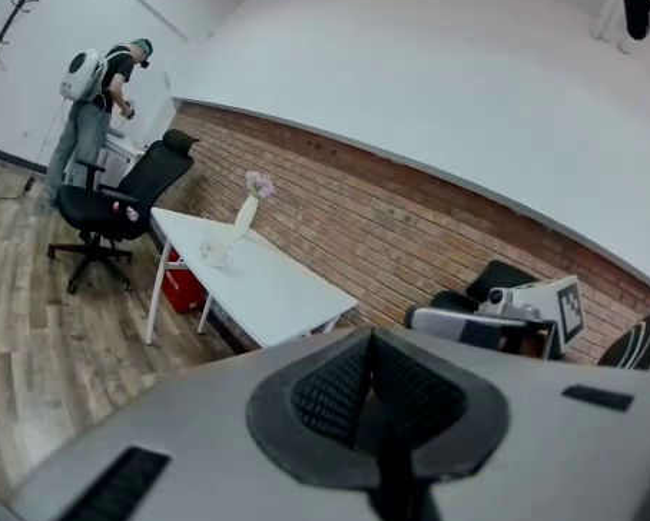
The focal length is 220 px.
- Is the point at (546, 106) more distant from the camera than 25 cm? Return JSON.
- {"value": true}
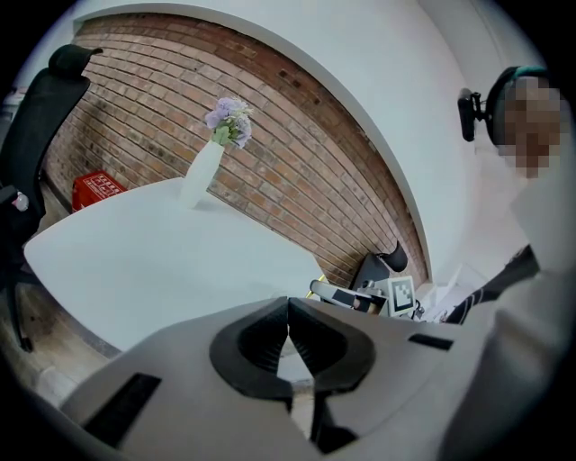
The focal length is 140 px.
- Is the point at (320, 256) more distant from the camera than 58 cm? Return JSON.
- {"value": true}
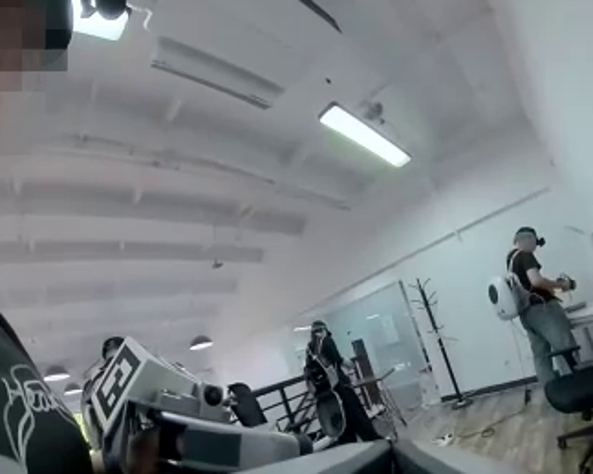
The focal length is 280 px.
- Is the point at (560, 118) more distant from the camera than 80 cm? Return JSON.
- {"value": true}
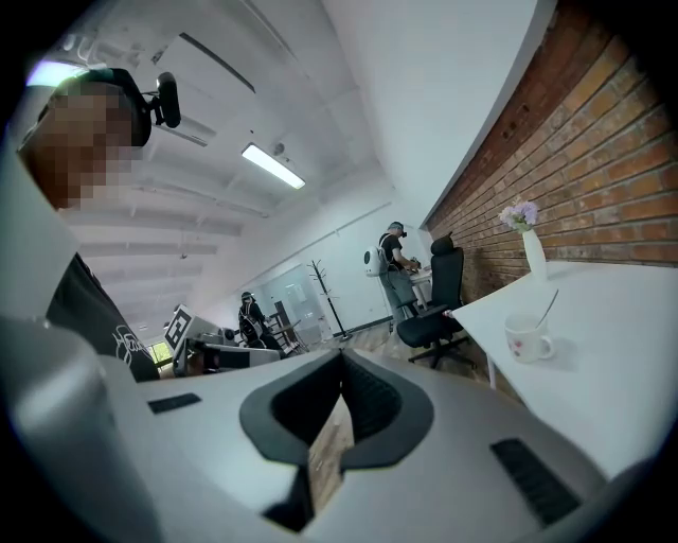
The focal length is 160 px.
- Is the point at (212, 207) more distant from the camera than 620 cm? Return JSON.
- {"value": false}
